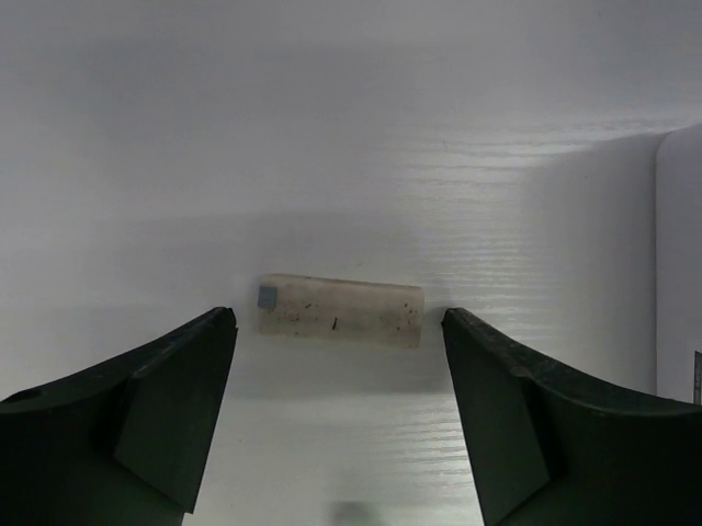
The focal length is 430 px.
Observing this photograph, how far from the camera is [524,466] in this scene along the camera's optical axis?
0.259 feet

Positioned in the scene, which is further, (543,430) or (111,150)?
(111,150)

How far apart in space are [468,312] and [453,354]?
0.01 meters

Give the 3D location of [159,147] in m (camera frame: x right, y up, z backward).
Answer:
(-0.067, 0.042, -0.147)

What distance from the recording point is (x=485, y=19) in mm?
136

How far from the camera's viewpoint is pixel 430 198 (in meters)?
0.14

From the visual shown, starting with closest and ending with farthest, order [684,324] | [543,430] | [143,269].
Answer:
[543,430], [684,324], [143,269]

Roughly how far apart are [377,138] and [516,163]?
4.6 cm

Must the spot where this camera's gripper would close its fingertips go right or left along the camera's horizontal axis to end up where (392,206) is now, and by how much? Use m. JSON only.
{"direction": "right", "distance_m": 0.019}

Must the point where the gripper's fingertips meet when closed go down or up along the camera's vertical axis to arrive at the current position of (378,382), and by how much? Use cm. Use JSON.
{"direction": "down", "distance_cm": 2.4}

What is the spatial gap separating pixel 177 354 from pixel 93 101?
0.10m

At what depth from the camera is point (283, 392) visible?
0.506ft

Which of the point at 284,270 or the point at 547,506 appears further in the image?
the point at 284,270

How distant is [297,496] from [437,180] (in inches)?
4.93

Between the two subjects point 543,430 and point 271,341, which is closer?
point 543,430

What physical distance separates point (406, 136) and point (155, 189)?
0.289 feet

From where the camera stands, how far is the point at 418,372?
0.15 m

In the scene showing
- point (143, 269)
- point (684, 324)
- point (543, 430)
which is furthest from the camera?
point (143, 269)

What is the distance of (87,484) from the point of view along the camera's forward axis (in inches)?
2.78

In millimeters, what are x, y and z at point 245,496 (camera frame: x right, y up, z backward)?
(-41, -85, -159)

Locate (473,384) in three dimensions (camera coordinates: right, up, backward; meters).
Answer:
(0.031, -0.030, -0.113)

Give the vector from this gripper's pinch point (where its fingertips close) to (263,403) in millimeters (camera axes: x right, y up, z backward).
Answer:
(-27, -33, -6)

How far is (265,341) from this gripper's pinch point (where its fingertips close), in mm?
27

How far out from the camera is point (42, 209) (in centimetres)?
15.1

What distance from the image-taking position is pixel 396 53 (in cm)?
13.9

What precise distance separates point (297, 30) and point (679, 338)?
0.515 ft

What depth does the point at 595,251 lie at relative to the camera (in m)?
0.14
